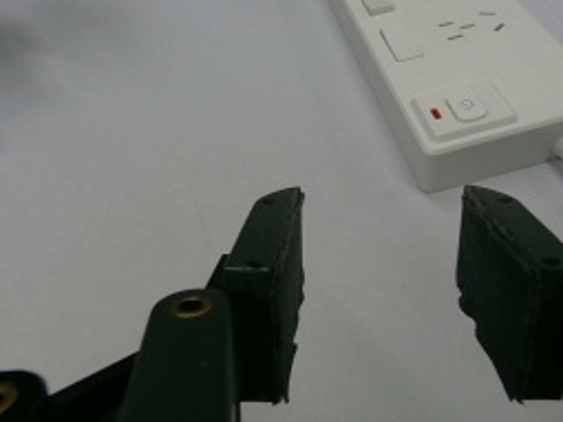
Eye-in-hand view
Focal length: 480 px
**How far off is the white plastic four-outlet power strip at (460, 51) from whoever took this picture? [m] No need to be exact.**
0.22 m

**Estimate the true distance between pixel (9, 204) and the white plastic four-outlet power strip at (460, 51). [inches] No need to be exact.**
9 in

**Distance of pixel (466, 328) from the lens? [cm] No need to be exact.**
17 cm

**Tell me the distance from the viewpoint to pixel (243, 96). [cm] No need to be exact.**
27 cm

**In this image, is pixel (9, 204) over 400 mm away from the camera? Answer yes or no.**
no

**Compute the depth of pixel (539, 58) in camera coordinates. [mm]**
206 mm

